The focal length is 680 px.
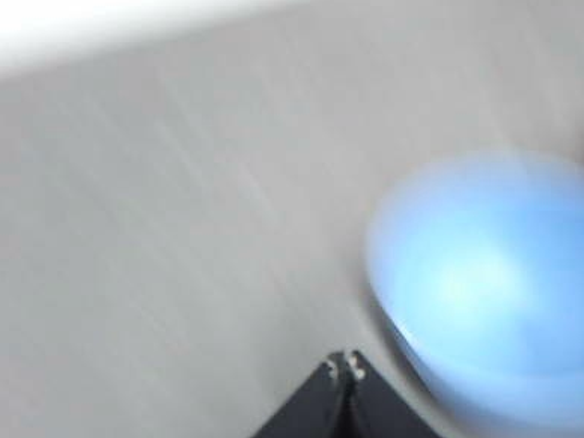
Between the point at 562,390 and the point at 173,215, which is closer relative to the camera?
the point at 562,390

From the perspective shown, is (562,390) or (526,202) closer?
(562,390)

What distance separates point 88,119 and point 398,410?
0.593 meters

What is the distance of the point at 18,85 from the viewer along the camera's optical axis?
2.313ft

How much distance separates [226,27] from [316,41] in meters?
0.104

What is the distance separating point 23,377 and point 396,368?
22.8 centimetres

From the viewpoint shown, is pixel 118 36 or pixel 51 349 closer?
pixel 51 349

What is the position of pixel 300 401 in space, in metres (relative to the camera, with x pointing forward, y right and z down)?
(0.107, 0.001, 0.029)

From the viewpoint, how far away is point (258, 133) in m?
0.597

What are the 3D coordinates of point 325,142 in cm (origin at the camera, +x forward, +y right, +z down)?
(57.5, 2.9, -6.5)

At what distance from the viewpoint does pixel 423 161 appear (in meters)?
0.540

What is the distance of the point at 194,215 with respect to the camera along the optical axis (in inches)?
20.72

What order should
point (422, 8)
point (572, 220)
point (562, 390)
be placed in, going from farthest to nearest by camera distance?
point (422, 8) > point (572, 220) > point (562, 390)

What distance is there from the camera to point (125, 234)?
0.521m

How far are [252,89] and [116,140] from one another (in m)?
0.132

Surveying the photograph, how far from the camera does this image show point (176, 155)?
587mm

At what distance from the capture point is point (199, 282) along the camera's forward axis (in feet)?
1.551

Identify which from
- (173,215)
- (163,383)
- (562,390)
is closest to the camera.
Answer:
(562,390)

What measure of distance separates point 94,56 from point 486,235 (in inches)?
19.19

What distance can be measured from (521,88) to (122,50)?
404 millimetres

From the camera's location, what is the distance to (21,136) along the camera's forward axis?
639mm

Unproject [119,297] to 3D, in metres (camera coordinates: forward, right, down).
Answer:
(0.473, -0.116, 0.053)

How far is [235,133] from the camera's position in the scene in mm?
601
